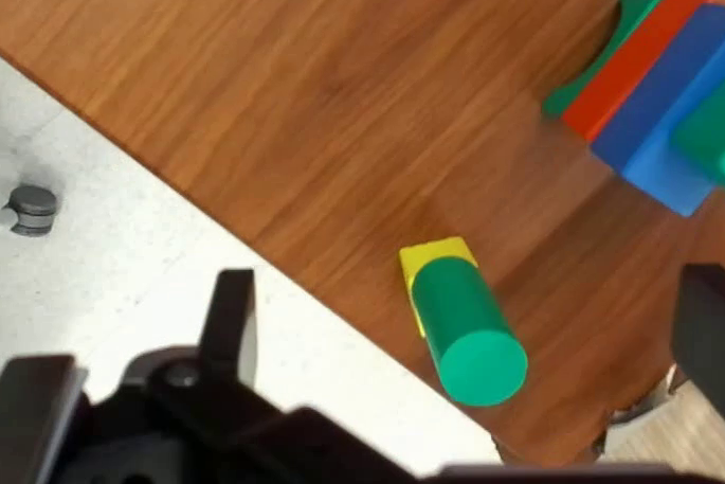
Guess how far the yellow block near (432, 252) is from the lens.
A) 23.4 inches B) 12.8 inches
B) 12.8 inches
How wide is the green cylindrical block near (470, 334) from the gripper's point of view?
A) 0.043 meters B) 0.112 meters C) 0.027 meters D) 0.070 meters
C) 0.027 meters
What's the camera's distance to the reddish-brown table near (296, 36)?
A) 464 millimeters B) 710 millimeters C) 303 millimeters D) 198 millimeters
C) 303 millimeters
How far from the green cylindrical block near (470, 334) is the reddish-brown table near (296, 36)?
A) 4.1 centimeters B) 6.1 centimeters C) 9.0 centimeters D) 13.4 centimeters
D) 13.4 centimeters
